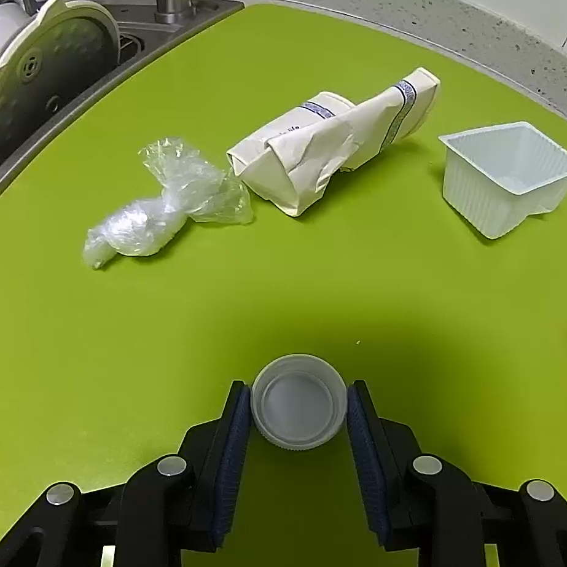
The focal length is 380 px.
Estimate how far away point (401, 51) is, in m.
0.27
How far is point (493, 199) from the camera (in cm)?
15.1
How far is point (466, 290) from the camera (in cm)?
16.2
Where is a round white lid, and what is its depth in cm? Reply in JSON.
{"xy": [299, 400], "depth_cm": 11.9}
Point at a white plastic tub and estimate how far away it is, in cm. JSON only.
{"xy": [504, 172], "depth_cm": 19.4}
